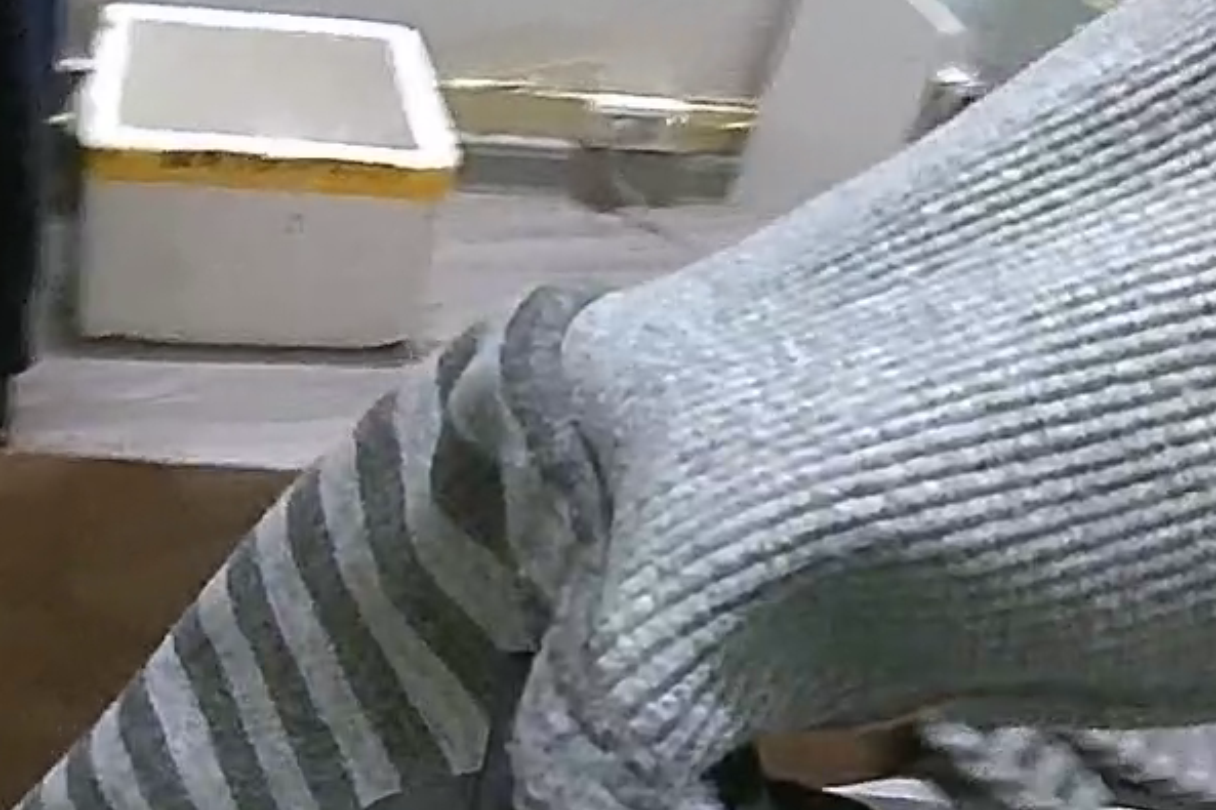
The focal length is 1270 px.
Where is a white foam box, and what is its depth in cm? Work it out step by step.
Pixel: (267, 171)
Edge pixels: (83, 168), (450, 188)
Apparent size = √((450 - 83)² + (188 - 168)²) = 368 px
Actual size ≈ 30.6 cm
Distance from the camera = focal length · actual size / apparent size = 1270 · 30.6 / 368 = 105.6 cm
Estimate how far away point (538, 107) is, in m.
1.373
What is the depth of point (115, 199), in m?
0.968
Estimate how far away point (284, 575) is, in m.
0.136
